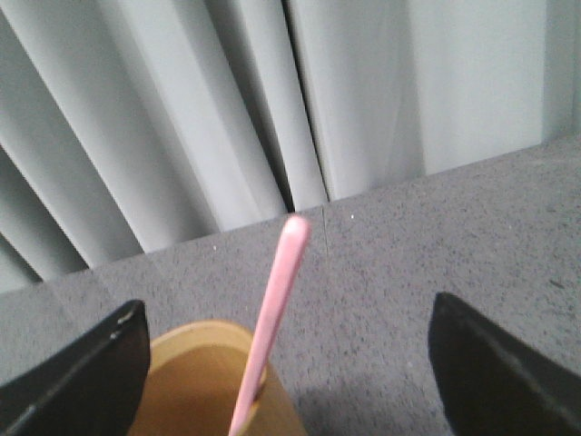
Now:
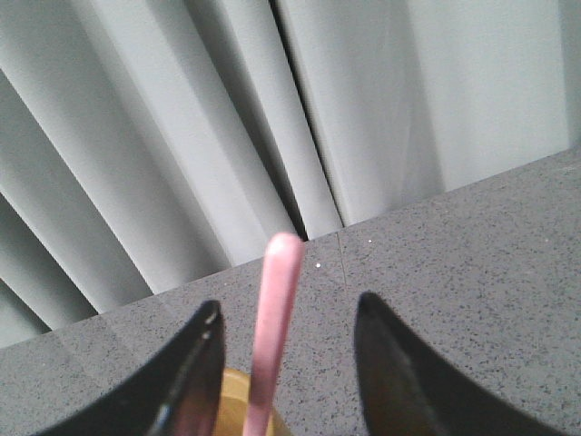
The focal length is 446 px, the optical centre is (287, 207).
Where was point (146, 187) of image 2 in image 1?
[143, 151]
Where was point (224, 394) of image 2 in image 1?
[221, 342]
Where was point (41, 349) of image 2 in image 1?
[34, 298]
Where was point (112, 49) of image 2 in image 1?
[117, 14]
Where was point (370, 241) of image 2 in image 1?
[353, 216]
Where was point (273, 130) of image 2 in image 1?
[270, 106]
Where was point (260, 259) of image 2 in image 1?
[249, 226]
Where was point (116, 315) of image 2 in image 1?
[108, 270]
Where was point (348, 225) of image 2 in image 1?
[333, 200]
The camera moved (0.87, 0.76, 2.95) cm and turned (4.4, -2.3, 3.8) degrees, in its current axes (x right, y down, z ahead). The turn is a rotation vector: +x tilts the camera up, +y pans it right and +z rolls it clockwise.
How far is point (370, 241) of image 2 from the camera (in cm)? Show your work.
Same point in image 1: (353, 216)
Lens distortion: small
Without the rotation = (353, 216) rotated by (-4.4, 2.3, -3.8) degrees = (373, 245)
Parallax in y = 245 - 241 = 4 px, too small to triangulate
Depth: about 45.1 cm
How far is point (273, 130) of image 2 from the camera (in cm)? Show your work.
Same point in image 1: (270, 106)
Lens distortion: small
Without the rotation = (270, 106) rotated by (-4.4, 2.3, -3.8) degrees = (283, 142)
Parallax in y = 142 - 130 = 12 px
Pixels from centre = 142 - 207 = -65 px
Depth = (focal length * move down - pixels from centre * move ahead) / parallax = (446 * 0.76 - (-65) * 2.95) / 12 = (338.96 - (-191.75)) / 12 = 530.71 / 12 = 44.2 cm
